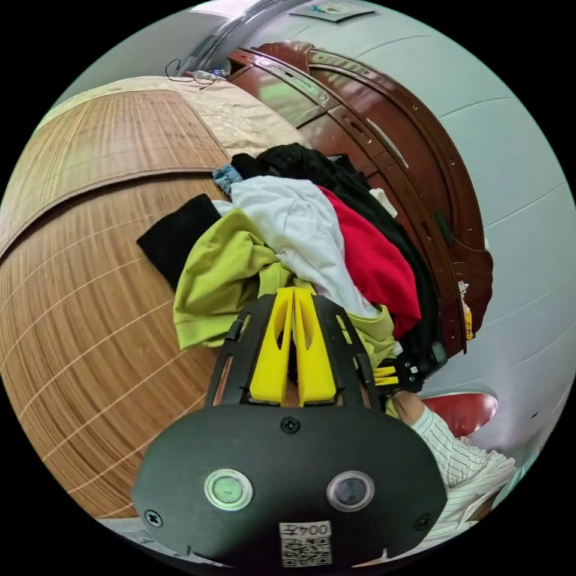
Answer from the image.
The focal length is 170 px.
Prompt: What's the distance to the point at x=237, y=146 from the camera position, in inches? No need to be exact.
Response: It's 15 in away.

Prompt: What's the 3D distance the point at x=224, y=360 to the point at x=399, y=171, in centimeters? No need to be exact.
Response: About 84 cm apart.

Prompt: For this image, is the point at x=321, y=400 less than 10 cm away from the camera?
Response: Yes.

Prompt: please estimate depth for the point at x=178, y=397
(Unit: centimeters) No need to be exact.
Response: Around 17 cm.

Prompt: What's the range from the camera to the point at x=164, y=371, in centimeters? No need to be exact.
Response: It's about 17 cm away.

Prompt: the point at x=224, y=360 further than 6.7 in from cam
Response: No.

